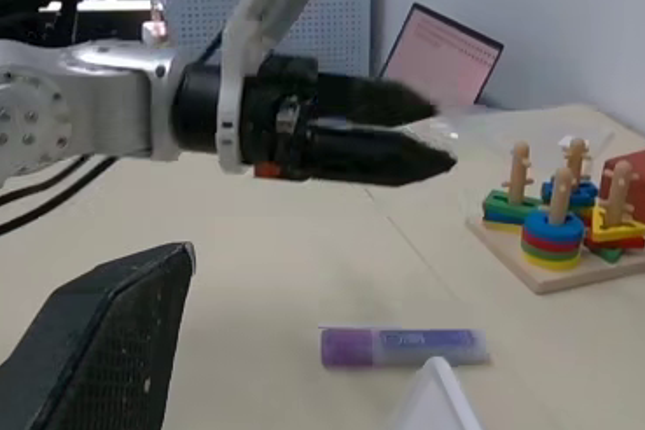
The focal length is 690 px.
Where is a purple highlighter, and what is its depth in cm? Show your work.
Pixel: (345, 346)
Opposite edges: (322, 347), (486, 347)
Size in pixels = 486 - 322 = 164 px
Real size ~ 11.2 cm
Depth = focal length * real size / size in pixels = 690 * 11.2 / 164 = 47.1 cm
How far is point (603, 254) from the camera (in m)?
0.593
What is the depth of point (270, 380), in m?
0.445
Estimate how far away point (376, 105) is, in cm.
38.8
